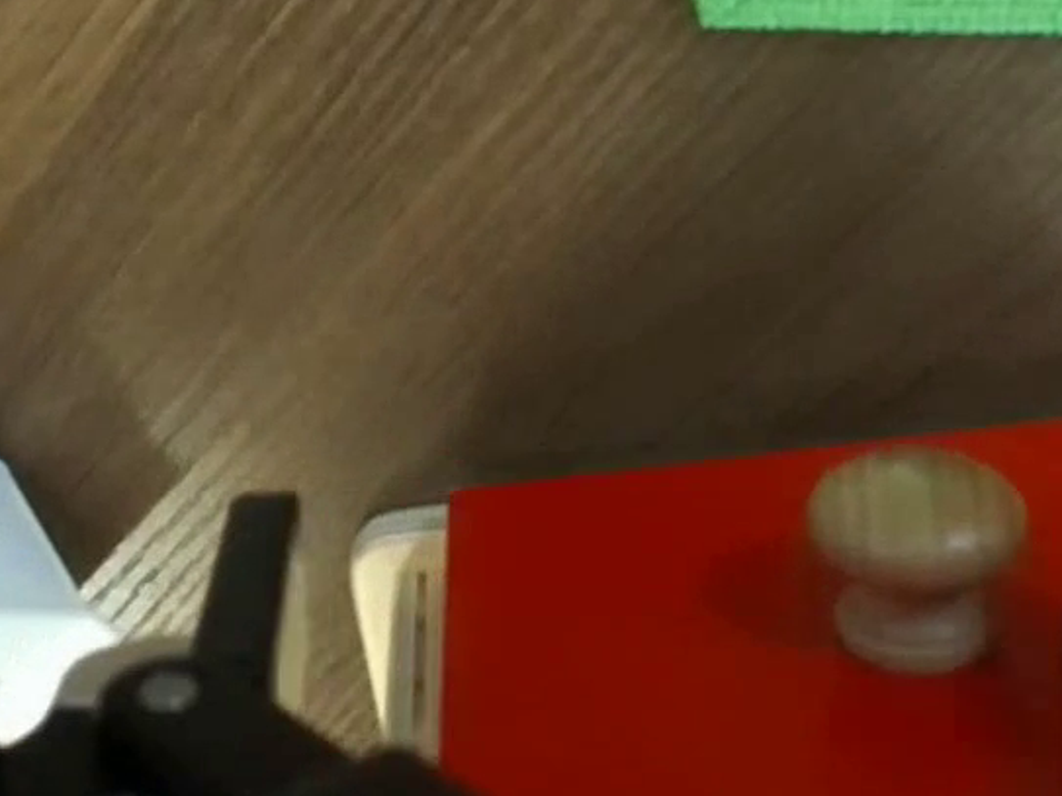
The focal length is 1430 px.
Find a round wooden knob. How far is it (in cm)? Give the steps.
Location: (916, 538)
Endpoints: (916, 448), (916, 673)
Span in pixels = 673 - 448 = 225 px
Physical span: about 2.5 cm
Depth = focal length * physical span / span in pixels = 1430 * 2.5 / 225 = 15.9 cm
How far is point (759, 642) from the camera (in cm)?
16.9
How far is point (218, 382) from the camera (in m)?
0.224
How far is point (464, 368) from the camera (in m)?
0.221
